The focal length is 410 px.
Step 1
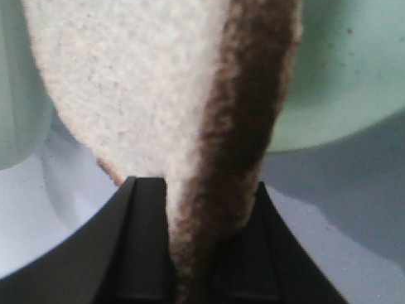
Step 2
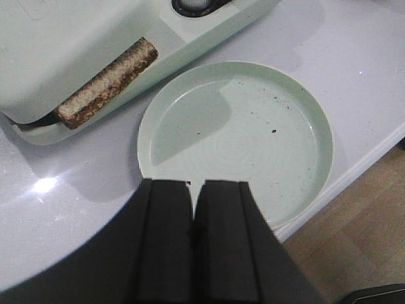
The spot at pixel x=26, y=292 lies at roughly 6.8 centimeters from the camera.
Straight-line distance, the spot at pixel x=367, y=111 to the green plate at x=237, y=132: 13.4 centimeters.
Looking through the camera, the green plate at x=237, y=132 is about 40.6 centimeters away.
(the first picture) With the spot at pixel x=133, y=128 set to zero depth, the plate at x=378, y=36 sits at -2.4 centimeters.
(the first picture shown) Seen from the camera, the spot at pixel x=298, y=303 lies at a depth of 7.3 centimeters.
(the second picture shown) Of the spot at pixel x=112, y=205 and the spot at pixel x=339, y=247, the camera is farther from the spot at pixel x=339, y=247.
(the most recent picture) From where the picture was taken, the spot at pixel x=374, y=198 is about 116.3 centimeters away.
